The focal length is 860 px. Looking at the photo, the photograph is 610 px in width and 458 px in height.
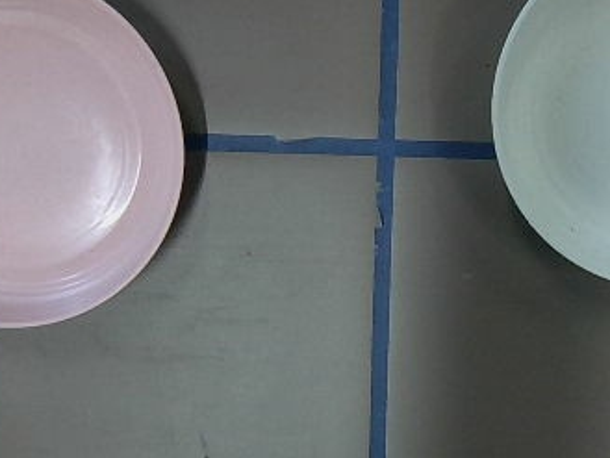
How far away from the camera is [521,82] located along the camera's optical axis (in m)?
0.470

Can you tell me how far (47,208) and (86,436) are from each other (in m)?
0.141

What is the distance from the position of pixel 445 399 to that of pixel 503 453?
0.162 feet

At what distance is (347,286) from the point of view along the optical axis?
0.514 m

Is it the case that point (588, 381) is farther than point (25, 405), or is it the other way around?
point (25, 405)

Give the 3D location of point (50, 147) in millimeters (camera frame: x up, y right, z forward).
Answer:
(47, -145, 521)

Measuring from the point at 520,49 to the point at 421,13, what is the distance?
62 mm

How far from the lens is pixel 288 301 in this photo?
520mm

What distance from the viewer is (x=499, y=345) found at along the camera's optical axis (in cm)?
50.8

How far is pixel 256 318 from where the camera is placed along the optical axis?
1.716 ft

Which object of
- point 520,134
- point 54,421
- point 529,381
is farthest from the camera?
point 54,421

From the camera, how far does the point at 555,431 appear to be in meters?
0.511

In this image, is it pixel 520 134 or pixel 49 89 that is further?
pixel 49 89

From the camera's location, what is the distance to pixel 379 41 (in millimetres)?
492

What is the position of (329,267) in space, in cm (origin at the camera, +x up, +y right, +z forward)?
(-2.3, 1.5, 51.4)

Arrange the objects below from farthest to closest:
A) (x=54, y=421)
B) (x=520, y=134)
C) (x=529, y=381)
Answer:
(x=54, y=421) > (x=529, y=381) > (x=520, y=134)

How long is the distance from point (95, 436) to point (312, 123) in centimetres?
23.2

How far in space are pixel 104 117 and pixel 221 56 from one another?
0.249 ft

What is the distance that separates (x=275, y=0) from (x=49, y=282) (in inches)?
8.26

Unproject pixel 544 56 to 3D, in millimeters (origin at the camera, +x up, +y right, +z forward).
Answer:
(97, 134, 470)

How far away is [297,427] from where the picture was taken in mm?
529

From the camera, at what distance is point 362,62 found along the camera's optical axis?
1.624 feet
